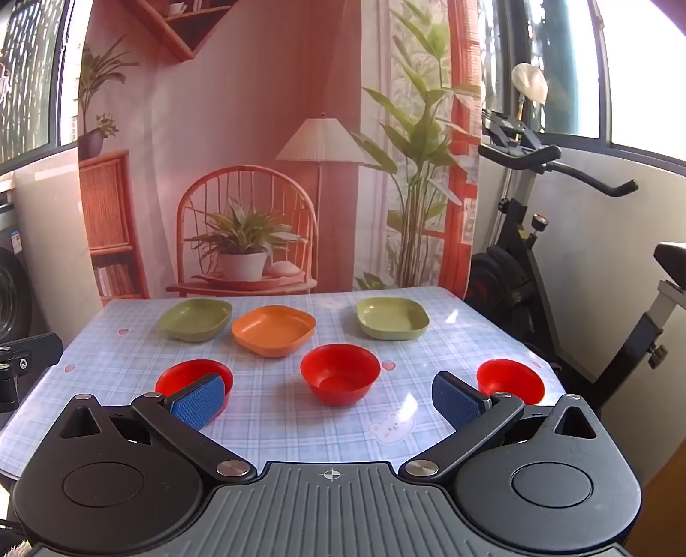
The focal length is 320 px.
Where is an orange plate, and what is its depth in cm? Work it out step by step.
Position in the image: (272, 331)
Edges: (232, 331), (313, 331)
Apparent span = 313 − 232 = 81 px
Real span ≈ 15.9 cm
Depth = focal length × real span / apparent span = 320 × 15.9 / 81 = 62.8 cm
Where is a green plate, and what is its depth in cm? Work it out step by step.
Position in the image: (384, 318)
Edges: (358, 318), (428, 318)
Apparent span = 428 − 358 = 70 px
Real span ≈ 15.1 cm
Depth = focal length × real span / apparent span = 320 × 15.1 / 70 = 69.0 cm
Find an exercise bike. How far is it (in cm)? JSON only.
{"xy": [506, 288], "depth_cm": 94.8}
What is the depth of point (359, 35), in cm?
66.5
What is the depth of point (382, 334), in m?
0.609
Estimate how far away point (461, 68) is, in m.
0.728
